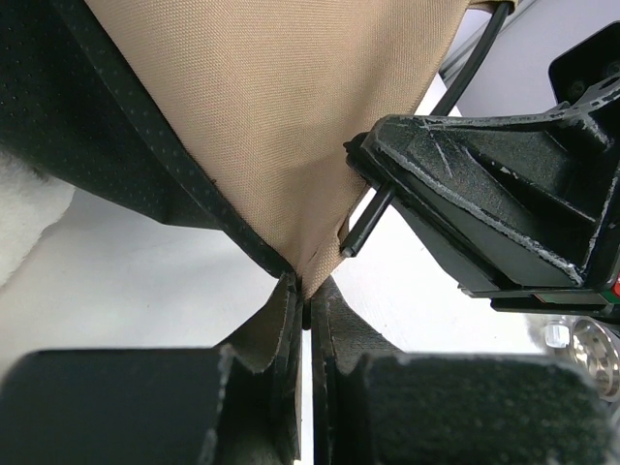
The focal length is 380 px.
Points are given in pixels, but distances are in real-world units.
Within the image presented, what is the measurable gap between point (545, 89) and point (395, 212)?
438 mm

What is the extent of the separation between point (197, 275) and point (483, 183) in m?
0.312

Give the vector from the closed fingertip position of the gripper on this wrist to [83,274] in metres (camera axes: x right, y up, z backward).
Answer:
(-0.199, -0.014, -0.181)

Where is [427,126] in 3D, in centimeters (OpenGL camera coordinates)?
(3.6, 3.5, -11.8)

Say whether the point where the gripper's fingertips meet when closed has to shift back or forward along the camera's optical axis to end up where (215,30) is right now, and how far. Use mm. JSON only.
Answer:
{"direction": "back", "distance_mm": 24}

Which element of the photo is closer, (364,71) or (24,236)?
(364,71)

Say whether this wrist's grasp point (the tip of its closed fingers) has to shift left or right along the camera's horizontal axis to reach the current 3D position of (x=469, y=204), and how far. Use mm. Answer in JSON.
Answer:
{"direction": "right", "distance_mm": 50}

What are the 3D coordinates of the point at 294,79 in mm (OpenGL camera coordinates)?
(-7, 60, -142)

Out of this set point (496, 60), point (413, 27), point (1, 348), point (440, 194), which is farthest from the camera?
point (496, 60)

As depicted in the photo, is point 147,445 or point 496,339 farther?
point 496,339

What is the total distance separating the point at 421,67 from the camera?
0.449 ft

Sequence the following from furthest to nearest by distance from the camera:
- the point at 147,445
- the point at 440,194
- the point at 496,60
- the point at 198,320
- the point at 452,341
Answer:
the point at 496,60 → the point at 452,341 → the point at 198,320 → the point at 440,194 → the point at 147,445

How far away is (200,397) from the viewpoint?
0.103ft

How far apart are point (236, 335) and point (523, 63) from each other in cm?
84.8

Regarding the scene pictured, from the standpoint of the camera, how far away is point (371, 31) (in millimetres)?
145

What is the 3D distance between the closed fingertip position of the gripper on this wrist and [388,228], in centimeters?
38.4

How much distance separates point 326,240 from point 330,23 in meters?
0.083

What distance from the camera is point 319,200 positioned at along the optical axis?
0.469 feet

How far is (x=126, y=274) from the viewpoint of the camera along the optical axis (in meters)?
0.346

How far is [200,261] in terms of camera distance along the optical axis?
15.06 inches

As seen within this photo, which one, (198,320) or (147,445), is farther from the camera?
(198,320)

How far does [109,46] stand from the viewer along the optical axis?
0.130m

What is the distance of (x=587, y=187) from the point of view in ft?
0.421

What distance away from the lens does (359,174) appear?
0.130 metres

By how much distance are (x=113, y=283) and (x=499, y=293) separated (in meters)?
0.318

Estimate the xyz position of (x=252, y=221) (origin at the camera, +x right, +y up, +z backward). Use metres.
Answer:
(-0.023, 0.007, -0.145)

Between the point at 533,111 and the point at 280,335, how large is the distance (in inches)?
32.43
